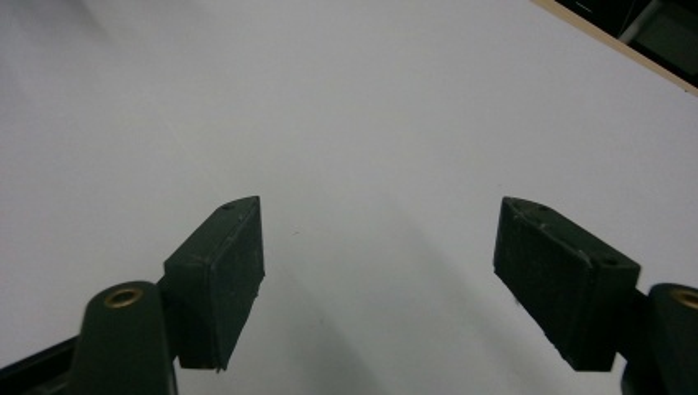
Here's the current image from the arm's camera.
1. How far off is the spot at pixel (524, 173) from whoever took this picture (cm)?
22.2 cm
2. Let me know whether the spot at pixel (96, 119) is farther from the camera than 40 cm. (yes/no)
no
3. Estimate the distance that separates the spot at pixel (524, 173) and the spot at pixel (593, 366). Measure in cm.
16.8 cm
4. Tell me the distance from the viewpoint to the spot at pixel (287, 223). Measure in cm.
17.1 cm
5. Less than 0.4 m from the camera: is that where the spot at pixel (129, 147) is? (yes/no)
yes
